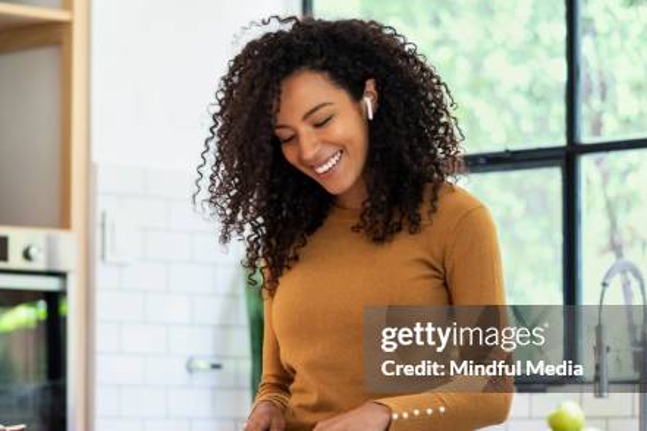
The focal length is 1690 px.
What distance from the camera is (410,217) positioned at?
2669 mm

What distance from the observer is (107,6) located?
16.7 feet

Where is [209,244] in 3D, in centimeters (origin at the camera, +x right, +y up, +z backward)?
(-36, -9, -529)

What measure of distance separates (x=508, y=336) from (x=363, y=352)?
0.76 feet

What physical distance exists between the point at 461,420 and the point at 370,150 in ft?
1.68

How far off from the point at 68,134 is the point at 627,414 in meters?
1.82

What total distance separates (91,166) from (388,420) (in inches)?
107

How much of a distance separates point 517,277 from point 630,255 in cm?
39

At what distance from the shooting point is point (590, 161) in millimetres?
5056

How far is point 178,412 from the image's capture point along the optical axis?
513 centimetres

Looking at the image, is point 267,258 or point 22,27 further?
point 22,27

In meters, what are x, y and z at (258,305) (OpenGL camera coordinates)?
(-0.20, -0.28, -5.25)

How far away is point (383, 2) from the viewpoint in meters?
5.60

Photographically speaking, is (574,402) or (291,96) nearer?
(291,96)

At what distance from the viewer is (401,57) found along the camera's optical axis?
2842 millimetres

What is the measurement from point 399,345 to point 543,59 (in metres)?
2.72

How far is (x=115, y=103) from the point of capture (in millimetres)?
5072

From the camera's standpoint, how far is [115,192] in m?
5.03

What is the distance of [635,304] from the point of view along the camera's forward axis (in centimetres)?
484

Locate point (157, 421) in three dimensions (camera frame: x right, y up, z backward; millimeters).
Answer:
(-499, -620, -5060)
